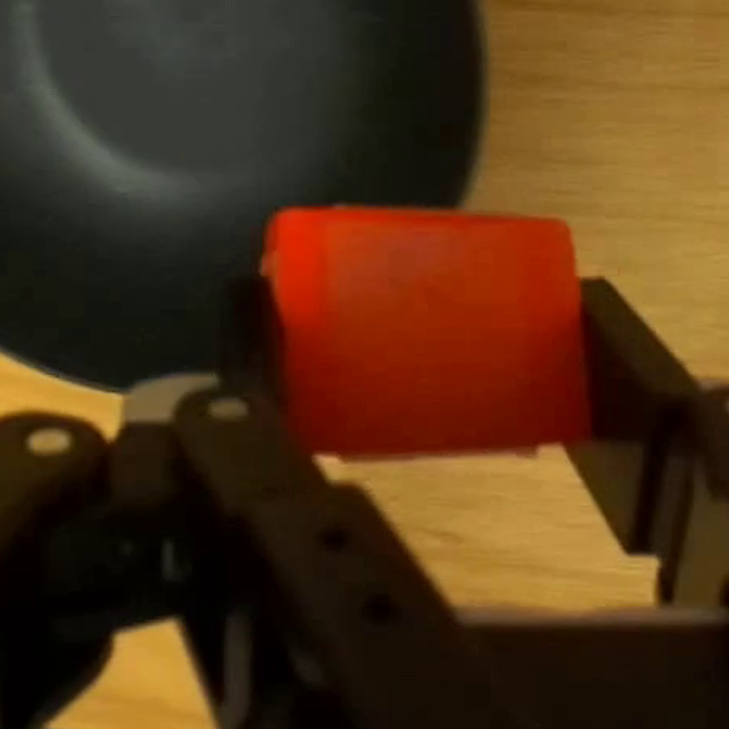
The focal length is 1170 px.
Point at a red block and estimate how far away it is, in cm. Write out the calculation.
Position in the image: (434, 327)
Edges: (275, 335), (583, 326)
Size in the image = √((583 − 275)² + (335 − 326)²) = 308 px
Actual size ≈ 4.2 cm
Depth = focal length × actual size / size in the image = 1170 × 4.2 / 308 = 16.0 cm
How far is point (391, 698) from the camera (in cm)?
7.7
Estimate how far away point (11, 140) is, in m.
0.350
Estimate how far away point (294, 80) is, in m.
0.332
